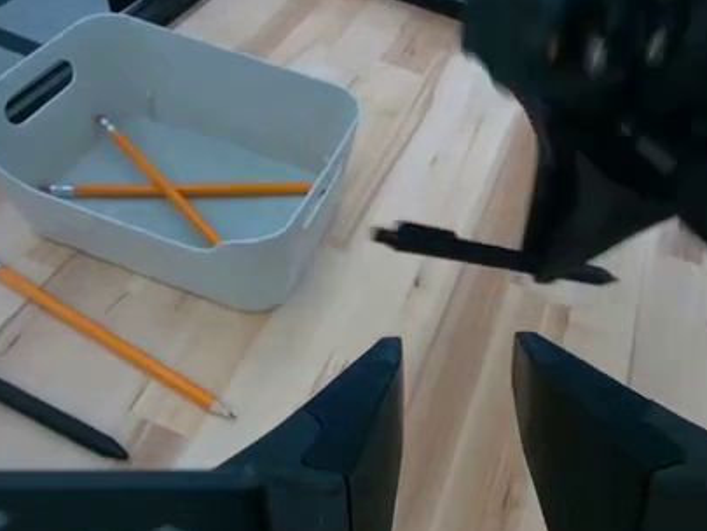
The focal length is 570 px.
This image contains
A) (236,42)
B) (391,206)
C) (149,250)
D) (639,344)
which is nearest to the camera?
(149,250)

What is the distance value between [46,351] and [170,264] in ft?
0.272

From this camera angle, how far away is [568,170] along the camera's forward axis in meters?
0.239

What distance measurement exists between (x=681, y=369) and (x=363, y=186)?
0.820 feet

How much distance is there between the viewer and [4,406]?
0.310 metres

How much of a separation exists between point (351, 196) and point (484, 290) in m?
0.118

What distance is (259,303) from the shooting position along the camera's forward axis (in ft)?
1.121

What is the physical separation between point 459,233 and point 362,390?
1.084 feet

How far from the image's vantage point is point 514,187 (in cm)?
43.1

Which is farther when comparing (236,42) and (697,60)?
(236,42)

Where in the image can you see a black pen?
[489,255]

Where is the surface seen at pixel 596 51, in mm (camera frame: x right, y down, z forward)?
(71, -63, 160)

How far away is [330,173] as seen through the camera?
33.2 cm

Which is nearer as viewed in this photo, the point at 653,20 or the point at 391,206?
the point at 653,20

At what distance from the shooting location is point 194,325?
0.344 meters

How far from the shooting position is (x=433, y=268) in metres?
0.380

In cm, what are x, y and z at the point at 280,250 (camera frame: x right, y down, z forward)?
(-3.7, -0.8, 30.1)

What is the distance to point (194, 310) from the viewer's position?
35.1cm
